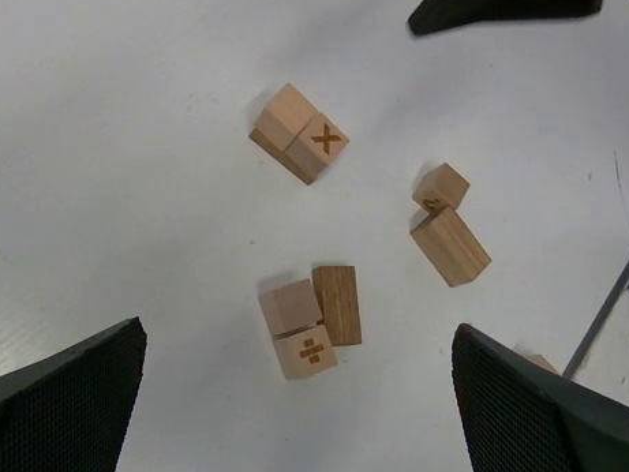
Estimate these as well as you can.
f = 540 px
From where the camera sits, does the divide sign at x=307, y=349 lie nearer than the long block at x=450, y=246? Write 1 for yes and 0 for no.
1
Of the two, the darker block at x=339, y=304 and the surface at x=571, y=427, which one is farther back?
the darker block at x=339, y=304
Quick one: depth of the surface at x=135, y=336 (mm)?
approx. 143 mm
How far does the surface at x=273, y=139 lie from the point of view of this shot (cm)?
approx. 40.0 cm
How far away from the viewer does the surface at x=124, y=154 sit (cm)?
approx. 37.4 cm
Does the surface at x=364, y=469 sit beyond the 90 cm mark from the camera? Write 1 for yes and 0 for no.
0
